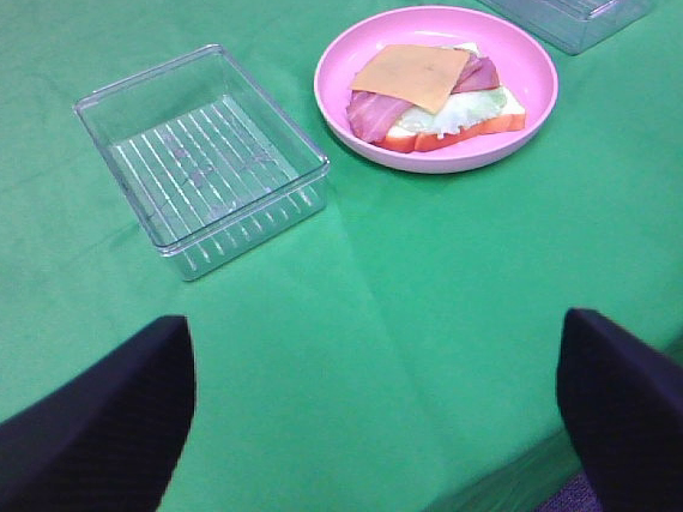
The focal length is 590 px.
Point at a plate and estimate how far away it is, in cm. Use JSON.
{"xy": [524, 62], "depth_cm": 53.9}
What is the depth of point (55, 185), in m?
0.488
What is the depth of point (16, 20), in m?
0.649
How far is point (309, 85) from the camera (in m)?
0.560
